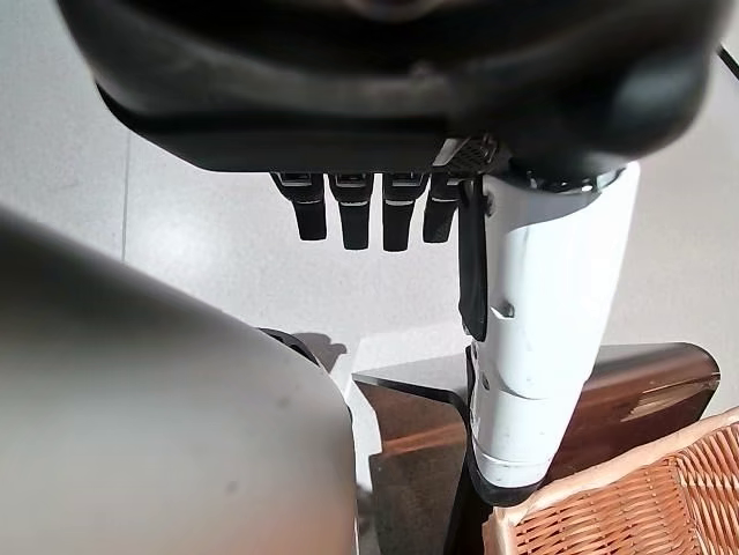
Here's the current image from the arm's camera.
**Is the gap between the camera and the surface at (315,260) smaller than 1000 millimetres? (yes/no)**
Yes

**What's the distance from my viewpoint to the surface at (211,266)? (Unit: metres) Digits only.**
0.591

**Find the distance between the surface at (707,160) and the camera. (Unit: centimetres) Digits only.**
93.7

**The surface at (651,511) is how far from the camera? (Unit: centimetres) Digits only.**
29.8

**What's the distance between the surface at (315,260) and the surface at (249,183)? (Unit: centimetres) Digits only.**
18.6

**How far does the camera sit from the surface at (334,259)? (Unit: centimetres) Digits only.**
64.3

